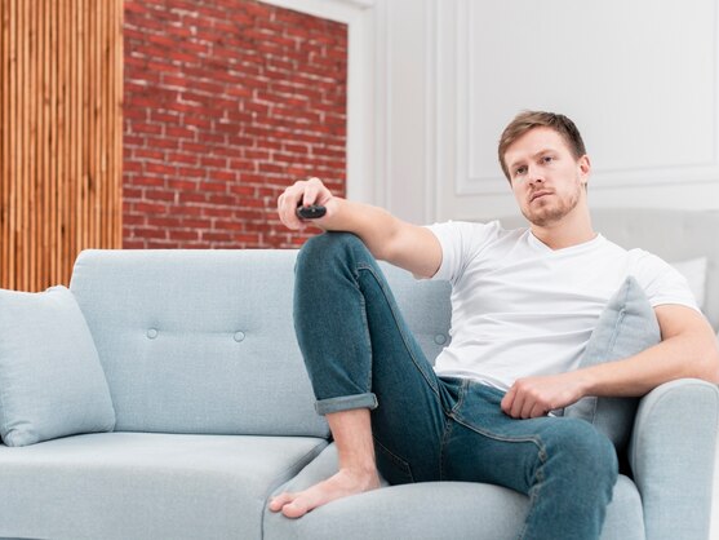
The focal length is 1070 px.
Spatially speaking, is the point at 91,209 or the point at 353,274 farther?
the point at 91,209

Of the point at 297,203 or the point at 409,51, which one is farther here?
the point at 409,51

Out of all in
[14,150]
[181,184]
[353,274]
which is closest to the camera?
[353,274]

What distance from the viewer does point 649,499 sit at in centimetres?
203

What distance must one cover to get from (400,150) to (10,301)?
549 cm

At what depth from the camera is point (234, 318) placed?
9.22ft

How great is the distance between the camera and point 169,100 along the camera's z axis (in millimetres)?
6791

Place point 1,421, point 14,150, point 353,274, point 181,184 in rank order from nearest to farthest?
point 353,274, point 1,421, point 14,150, point 181,184

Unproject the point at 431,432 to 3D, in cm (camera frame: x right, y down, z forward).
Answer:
(14, 32, 209)

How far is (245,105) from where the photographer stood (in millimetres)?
7216

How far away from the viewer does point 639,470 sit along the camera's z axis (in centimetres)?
205

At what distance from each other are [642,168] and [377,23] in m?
2.44

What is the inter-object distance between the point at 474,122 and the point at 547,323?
5.28 m

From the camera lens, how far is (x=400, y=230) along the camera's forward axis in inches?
88.2

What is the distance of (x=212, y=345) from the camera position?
2.79 metres

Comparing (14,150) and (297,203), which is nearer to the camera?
(297,203)

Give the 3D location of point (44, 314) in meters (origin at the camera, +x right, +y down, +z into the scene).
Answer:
(-0.78, 0.11, 2.67)

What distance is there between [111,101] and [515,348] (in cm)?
445

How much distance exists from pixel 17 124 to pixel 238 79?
1808mm

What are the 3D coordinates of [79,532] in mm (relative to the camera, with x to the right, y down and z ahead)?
(-582, 546, 2232)

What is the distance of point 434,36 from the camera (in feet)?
25.3

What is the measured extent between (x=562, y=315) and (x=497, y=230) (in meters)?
0.30

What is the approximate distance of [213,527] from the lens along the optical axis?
2.14 meters
